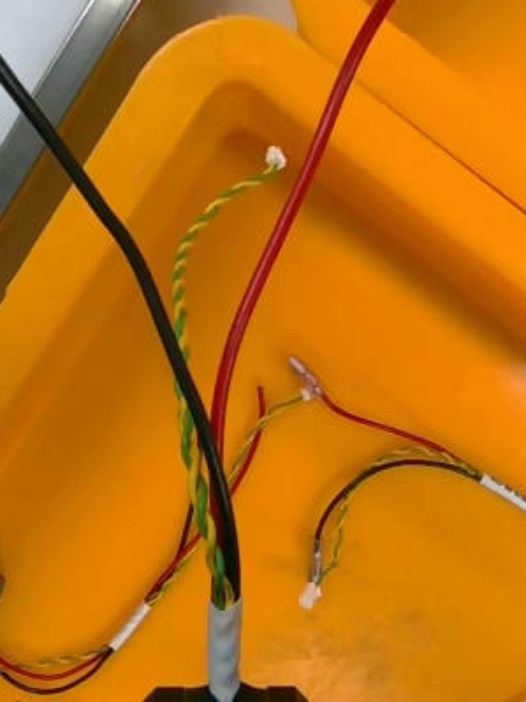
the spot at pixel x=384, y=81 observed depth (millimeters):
170
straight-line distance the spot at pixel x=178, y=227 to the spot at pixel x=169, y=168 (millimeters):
63
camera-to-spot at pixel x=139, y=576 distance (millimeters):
270
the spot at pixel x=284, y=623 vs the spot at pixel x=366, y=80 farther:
spot at pixel x=284, y=623
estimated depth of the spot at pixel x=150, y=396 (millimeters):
254
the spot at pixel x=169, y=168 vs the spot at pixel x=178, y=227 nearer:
spot at pixel x=169, y=168
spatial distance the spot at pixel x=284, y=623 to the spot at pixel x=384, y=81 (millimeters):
204
